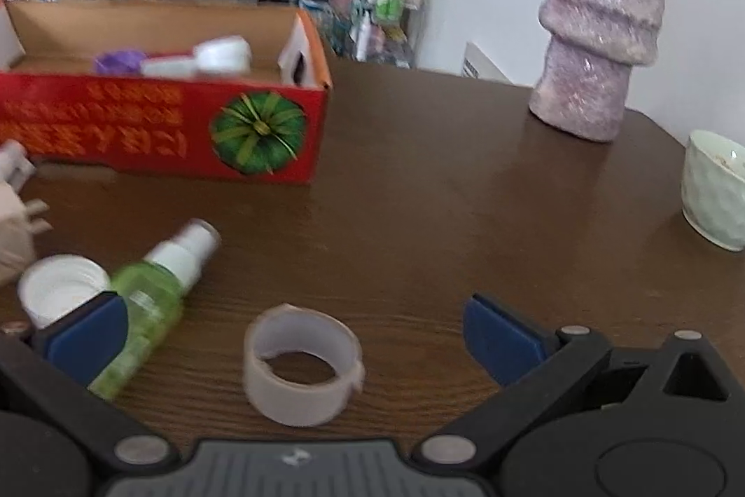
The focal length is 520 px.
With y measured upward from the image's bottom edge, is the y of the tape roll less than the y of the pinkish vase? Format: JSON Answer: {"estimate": "yes"}
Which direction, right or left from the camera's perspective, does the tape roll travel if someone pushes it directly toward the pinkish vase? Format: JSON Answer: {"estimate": "right"}
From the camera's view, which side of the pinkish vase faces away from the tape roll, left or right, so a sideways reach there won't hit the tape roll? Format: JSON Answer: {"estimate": "right"}
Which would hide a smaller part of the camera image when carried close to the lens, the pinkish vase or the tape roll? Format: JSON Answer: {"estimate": "the tape roll"}
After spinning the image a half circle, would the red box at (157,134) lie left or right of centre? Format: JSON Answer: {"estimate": "right"}
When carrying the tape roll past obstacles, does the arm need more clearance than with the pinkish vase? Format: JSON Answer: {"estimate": "no"}
